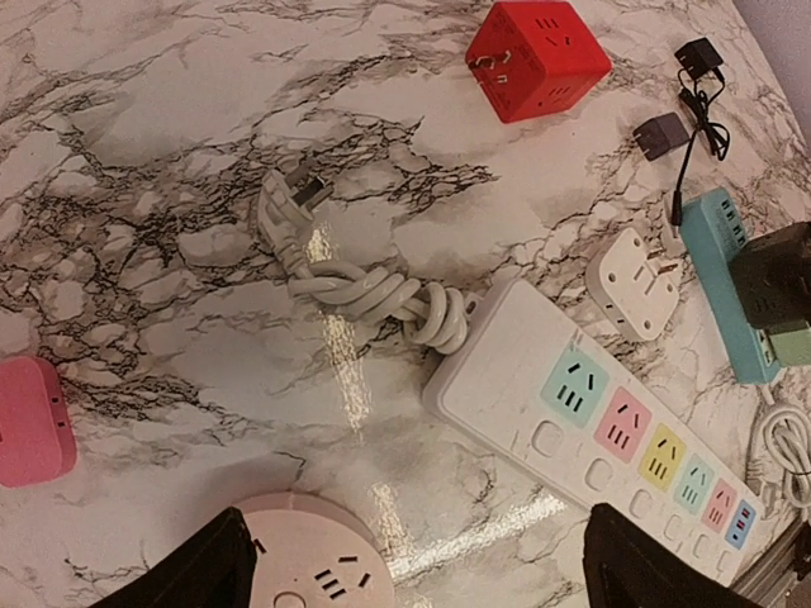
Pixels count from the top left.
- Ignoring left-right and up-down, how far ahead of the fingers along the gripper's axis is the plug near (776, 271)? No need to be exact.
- around 14 cm
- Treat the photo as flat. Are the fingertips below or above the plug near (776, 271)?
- below
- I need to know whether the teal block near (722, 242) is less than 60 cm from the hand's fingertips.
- yes
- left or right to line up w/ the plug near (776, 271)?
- right
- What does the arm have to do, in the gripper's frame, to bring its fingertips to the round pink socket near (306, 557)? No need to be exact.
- 5 cm to the left, 8 cm down and 4 cm forward
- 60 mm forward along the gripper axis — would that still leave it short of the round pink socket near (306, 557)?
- no
